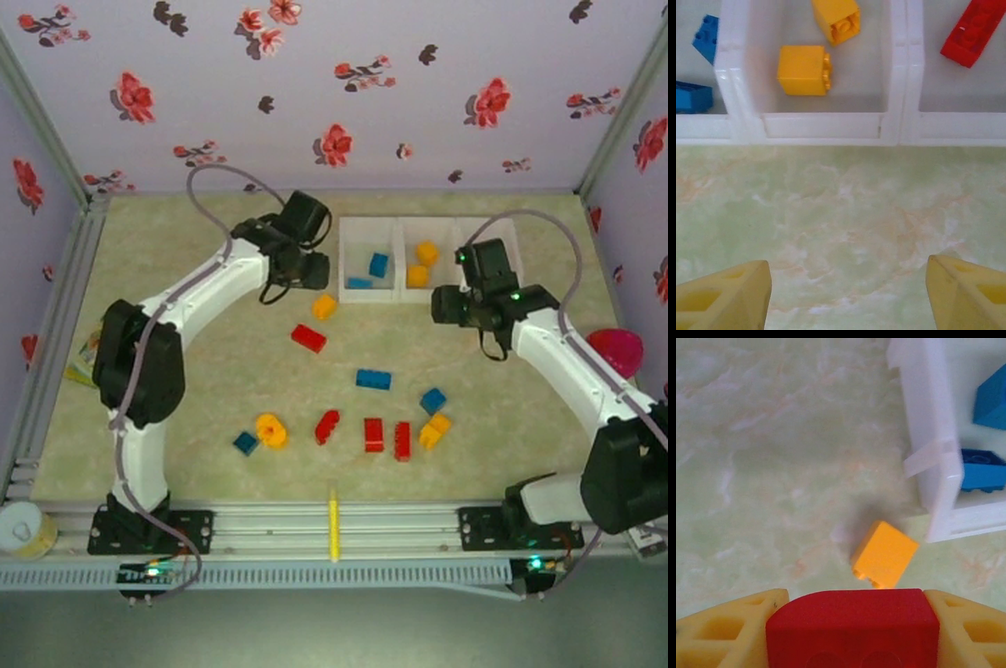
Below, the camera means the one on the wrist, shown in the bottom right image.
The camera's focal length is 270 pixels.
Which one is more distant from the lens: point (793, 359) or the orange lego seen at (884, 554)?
Point (793, 359)
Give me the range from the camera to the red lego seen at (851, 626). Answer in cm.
Around 6.8 cm
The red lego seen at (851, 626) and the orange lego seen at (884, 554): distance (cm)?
Around 11.9 cm
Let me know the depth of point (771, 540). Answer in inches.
Around 8.4 in
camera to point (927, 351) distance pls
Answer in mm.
Around 144 mm
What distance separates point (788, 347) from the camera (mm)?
Around 221 mm
